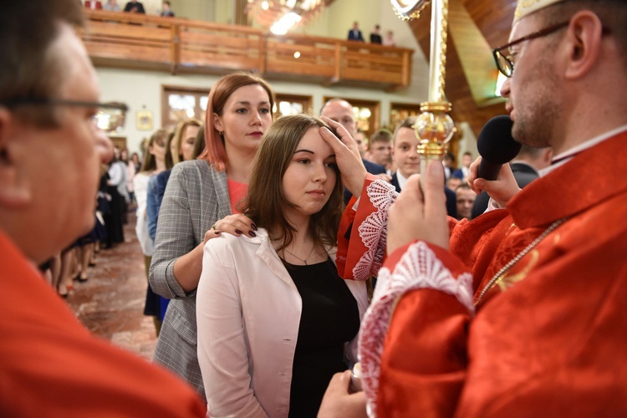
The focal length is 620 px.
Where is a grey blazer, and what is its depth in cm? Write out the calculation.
Location: (175, 242)
Edges: (173, 370), (195, 160)
Apparent size = sqrt((195 - 173)^2 + (370 - 160)^2) = 211 px
Real size ≈ 60.0 cm
Distance from the camera = focal length * real size / apparent size = 620 * 60.0 / 211 = 176.3 cm
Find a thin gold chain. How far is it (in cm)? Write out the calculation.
Location: (518, 257)
Edges: (475, 301), (567, 217)
Apparent size = sqrt((567 - 475)^2 + (301 - 217)^2) = 125 px
Real size ≈ 22.5 cm
Distance from the camera = focal length * real size / apparent size = 620 * 22.5 / 125 = 111.6 cm
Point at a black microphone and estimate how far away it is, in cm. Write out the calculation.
Location: (496, 146)
Edges: (488, 179), (504, 114)
Apparent size = sqrt((504 - 488)^2 + (179 - 114)^2) = 67 px
Real size ≈ 14.3 cm
Distance from the camera = focal length * real size / apparent size = 620 * 14.3 / 67 = 132.3 cm
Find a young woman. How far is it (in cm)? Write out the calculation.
Location: (205, 211)
Edges: (162, 364), (242, 73)
Apparent size = sqrt((242 - 162)^2 + (364 - 73)^2) = 302 px
Real size ≈ 87.3 cm
Distance from the camera = focal length * real size / apparent size = 620 * 87.3 / 302 = 179.2 cm
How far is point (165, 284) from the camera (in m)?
1.678
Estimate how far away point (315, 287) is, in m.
1.561
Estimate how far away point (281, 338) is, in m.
1.469
